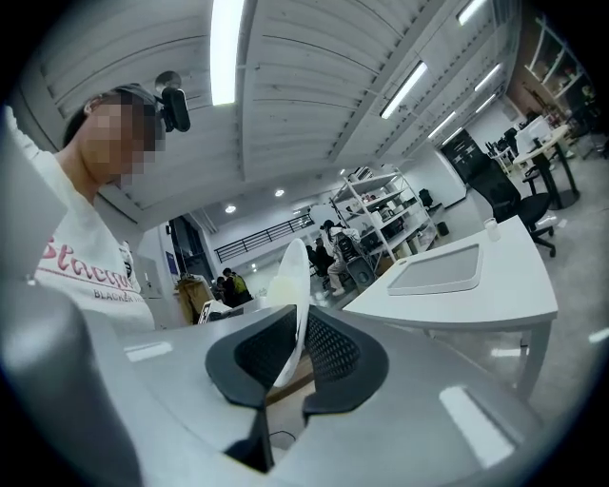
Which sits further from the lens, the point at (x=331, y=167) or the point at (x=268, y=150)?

The point at (x=331, y=167)

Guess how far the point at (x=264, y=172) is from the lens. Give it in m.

2.16 metres

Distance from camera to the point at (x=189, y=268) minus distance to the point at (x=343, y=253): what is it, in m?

1.20 metres

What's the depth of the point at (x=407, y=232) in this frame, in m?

2.16 metres

